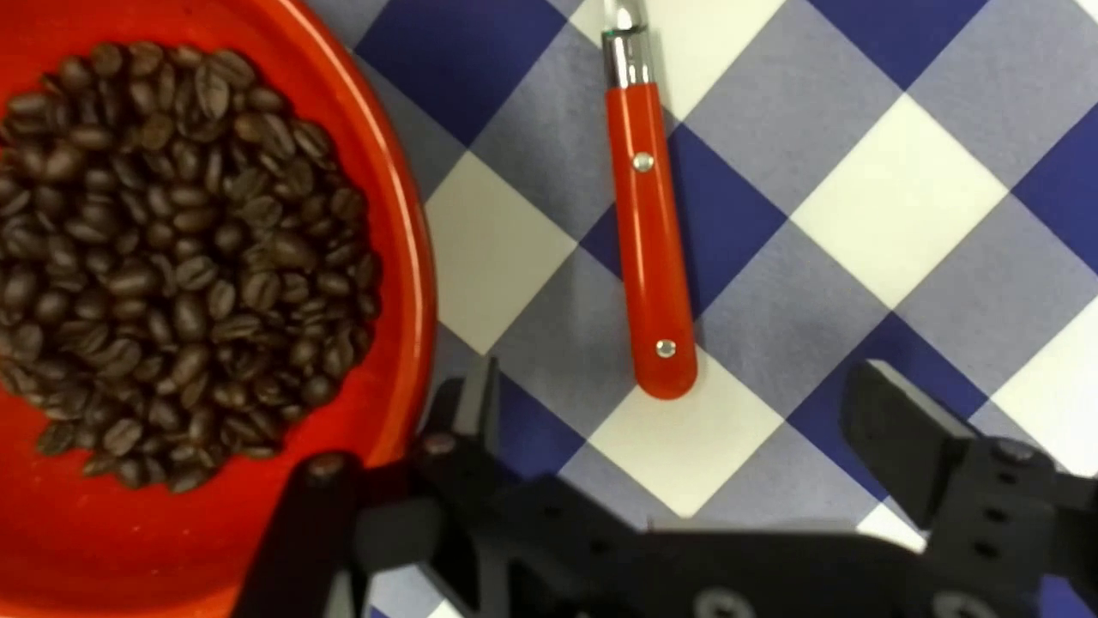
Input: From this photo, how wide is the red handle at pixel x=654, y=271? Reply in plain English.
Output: Somewhere near 0.6 inches.
